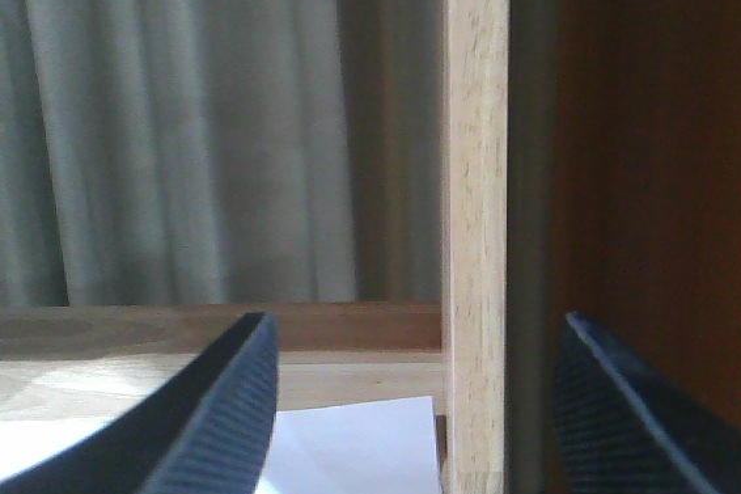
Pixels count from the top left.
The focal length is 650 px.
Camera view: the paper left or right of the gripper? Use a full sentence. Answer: To grasp the paper, the jaws have to slide left.
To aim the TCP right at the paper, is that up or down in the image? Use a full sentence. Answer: To aim directly at the paper, the end effector must shift, in its own camera frame, down.
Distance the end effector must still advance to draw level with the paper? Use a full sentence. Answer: In the gripper's forward direction, the gap from the tips to the paper measures 12.8 centimetres.
